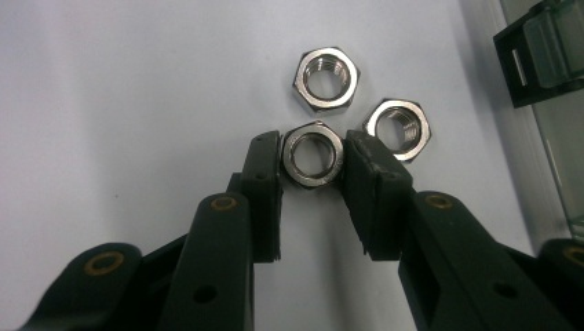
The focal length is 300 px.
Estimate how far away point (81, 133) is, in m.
0.11
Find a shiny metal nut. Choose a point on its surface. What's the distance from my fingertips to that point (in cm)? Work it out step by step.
Where the fingertips would meet: pixel (315, 188), depth: about 11.2 cm
Shiny metal nut: pixel (404, 111), depth: about 9.9 cm
Forward = object depth - fingertip depth = 9.9 - 11.2 = -1.3 cm
Right of the fingertips: about 2.9 cm
Down from the fingertips: about -2.7 cm
Distance = sqrt(forward^2 + right^2 + down^2) = sqrt((-1.3)^2 + 2.9^2 + (-2.7)^2) = 4.2 cm
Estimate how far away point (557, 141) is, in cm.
10.5
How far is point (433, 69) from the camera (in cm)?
11.0
